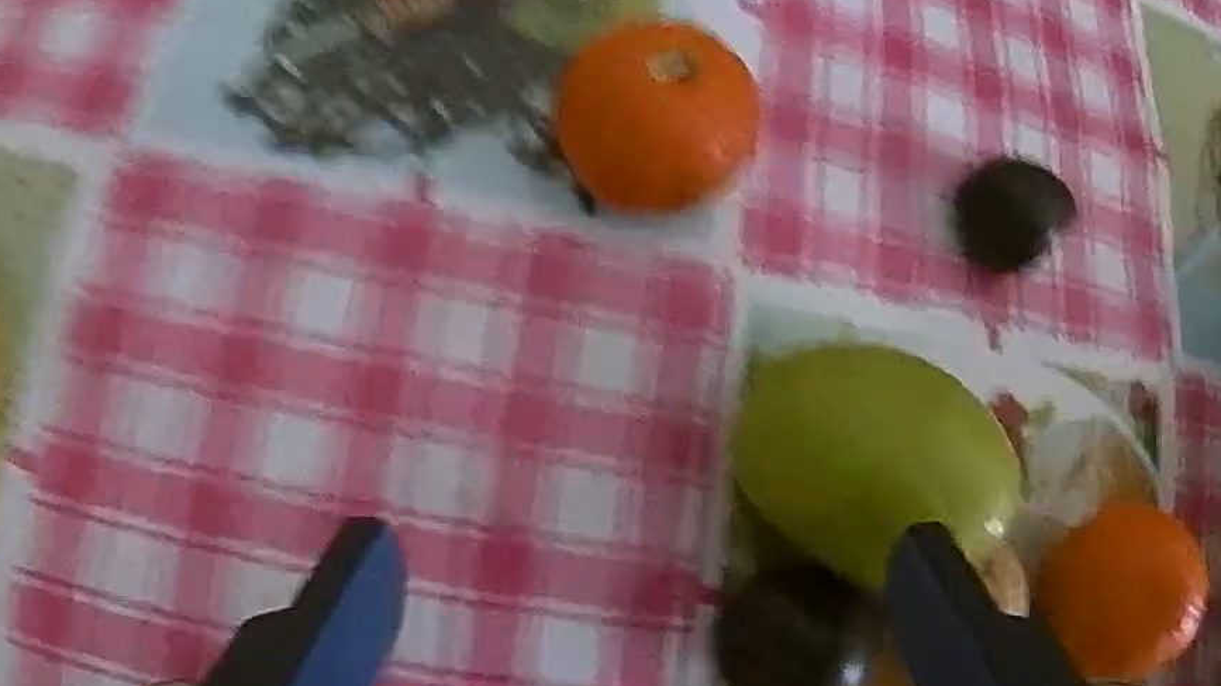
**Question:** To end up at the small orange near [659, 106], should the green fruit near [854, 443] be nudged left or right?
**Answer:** Left

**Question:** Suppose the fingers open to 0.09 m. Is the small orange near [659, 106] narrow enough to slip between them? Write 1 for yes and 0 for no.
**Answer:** 1

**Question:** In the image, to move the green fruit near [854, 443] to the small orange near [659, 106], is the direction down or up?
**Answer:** Up

